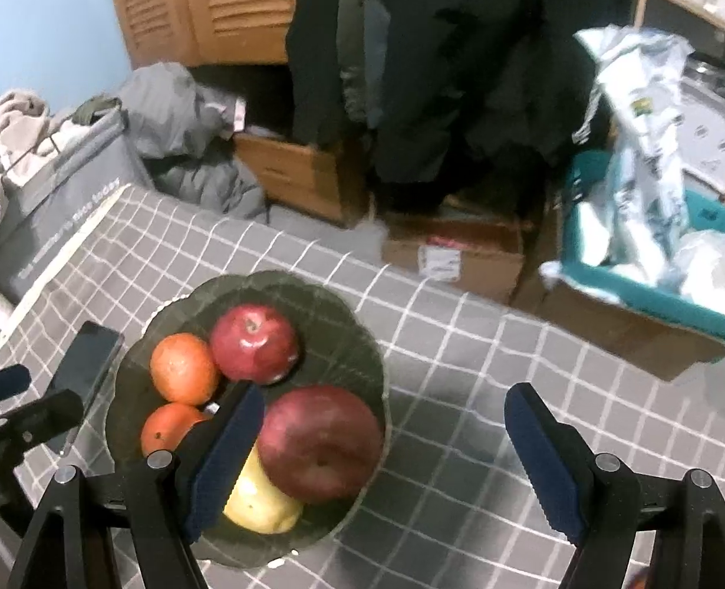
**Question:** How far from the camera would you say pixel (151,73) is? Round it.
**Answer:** 61 cm

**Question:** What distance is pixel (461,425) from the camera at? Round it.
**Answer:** 25 cm

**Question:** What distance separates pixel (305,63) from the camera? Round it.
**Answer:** 49 cm

